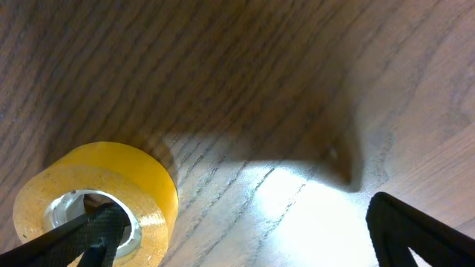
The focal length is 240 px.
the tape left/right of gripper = left
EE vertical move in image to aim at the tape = up
